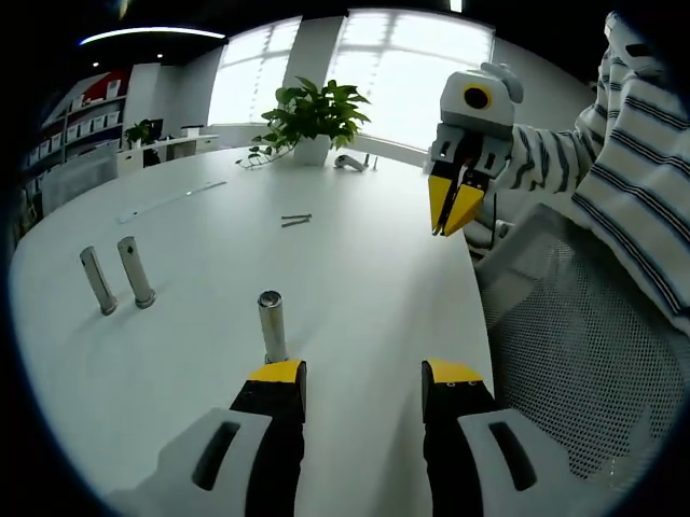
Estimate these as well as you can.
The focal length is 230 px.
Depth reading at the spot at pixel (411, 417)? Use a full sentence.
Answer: The spot at pixel (411, 417) has a depth from the camera of 5 inches.
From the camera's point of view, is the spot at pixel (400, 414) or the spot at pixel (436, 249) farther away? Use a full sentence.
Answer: Of the spot at pixel (436, 249) and the spot at pixel (400, 414), the more remote from the camera is the spot at pixel (436, 249).
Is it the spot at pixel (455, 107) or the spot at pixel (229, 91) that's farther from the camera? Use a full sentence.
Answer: Of the spot at pixel (455, 107) and the spot at pixel (229, 91), the more distant from the viewpoint is the spot at pixel (229, 91).
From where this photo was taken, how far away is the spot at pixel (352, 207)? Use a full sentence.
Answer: The spot at pixel (352, 207) is at a depth of 18 inches.
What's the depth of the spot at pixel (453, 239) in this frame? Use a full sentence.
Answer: From the lens, the spot at pixel (453, 239) is about 17 inches away.
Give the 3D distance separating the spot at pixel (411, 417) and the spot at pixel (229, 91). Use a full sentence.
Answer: From the spot at pixel (411, 417) to the spot at pixel (229, 91) it is 167 inches.
